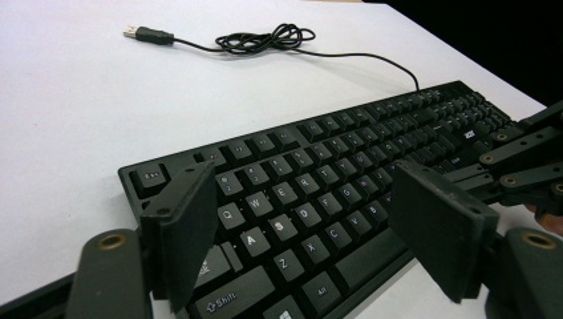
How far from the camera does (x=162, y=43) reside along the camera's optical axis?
28.6 centimetres

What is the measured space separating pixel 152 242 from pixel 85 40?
27.3cm

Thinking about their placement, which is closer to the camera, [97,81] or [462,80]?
[97,81]

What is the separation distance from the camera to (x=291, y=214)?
17.4cm

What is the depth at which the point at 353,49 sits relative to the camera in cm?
40.9

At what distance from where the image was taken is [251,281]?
0.140 metres

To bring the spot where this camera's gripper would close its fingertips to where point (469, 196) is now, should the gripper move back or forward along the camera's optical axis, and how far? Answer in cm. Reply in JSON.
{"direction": "back", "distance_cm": 3.7}

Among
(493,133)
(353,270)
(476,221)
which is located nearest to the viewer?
(476,221)

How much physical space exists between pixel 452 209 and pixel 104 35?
0.319m

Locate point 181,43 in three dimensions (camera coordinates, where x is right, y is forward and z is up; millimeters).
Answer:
(-105, 299, 121)

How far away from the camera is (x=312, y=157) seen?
0.688ft

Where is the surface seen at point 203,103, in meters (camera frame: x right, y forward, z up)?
(-0.067, 0.247, 0.049)

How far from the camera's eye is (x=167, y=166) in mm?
170

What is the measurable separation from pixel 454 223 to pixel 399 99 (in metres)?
0.255

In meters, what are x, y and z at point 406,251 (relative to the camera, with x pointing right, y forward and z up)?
(0.080, 0.183, -0.059)

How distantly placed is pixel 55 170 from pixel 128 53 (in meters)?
0.141

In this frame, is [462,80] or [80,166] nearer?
[80,166]

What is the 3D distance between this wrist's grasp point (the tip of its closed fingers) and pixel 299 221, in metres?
0.064

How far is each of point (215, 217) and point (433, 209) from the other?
0.234 ft

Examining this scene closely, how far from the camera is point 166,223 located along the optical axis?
0.215 ft

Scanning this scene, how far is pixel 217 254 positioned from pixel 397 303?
0.373 feet

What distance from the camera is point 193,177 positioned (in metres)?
0.088

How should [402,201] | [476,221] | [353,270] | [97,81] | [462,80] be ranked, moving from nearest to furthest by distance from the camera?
1. [476,221]
2. [402,201]
3. [353,270]
4. [97,81]
5. [462,80]

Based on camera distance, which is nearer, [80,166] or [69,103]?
[80,166]

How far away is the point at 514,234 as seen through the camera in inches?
2.51

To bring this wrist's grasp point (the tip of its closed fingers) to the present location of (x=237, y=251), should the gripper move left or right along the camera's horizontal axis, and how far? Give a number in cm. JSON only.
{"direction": "left", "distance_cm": 3.3}

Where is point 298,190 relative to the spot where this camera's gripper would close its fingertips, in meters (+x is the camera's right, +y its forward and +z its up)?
(0.001, 0.073, -0.013)
